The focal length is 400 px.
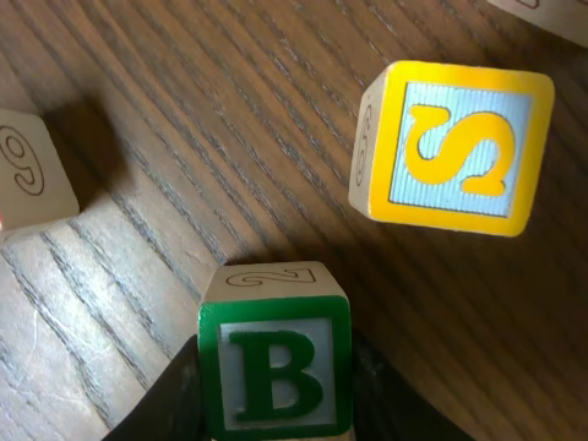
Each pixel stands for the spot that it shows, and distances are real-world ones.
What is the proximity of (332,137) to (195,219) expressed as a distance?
0.139 ft

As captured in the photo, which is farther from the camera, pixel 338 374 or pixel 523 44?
pixel 523 44

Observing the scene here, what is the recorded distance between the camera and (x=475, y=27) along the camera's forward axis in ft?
0.33

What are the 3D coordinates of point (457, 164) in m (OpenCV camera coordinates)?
(0.030, -0.010, 0.074)

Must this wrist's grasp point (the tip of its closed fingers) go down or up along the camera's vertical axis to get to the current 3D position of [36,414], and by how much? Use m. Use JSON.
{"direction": "down", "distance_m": 0.025}

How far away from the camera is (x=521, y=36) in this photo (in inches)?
3.92

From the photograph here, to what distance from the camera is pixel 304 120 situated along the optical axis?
0.338 feet

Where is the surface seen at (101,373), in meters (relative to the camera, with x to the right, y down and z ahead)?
(-0.057, 0.045, 0.113)

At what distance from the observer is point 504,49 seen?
0.10 meters

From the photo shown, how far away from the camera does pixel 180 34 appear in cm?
10.1

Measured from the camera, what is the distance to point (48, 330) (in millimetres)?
112

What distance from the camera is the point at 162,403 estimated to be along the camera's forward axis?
0.06m

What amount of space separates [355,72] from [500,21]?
0.119 feet

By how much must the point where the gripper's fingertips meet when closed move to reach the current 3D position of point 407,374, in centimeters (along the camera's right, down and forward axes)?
(3.8, 0.8, 1.7)

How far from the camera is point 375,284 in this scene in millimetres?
108

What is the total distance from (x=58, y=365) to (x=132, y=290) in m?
0.03

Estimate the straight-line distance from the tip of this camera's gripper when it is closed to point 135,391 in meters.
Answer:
0.05

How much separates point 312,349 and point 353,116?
59mm

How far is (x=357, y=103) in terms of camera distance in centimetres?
10.2

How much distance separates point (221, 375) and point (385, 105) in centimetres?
6.0

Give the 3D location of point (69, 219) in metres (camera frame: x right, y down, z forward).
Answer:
(-0.063, 0.000, 0.107)

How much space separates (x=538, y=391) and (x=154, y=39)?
0.14m

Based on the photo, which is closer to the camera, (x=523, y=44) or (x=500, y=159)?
(x=500, y=159)

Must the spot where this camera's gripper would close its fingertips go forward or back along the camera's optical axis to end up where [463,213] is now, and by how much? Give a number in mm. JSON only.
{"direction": "back", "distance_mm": 19}
